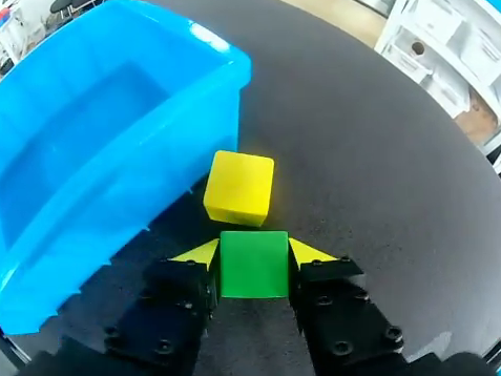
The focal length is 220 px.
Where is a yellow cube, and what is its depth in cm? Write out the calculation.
Pixel: (239, 188)
Edge pixels: (207, 184), (271, 193)
Size in the image = √((271 - 207)² + (193 - 184)²) = 65 px
Physical size ≈ 2.9 cm
Depth = focal length · physical size / size in the image = 220 · 2.9 / 65 = 9.8 cm
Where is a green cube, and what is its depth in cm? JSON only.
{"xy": [252, 272], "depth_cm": 9.0}
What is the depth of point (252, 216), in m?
0.100
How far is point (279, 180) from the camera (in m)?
0.130
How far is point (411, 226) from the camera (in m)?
0.121
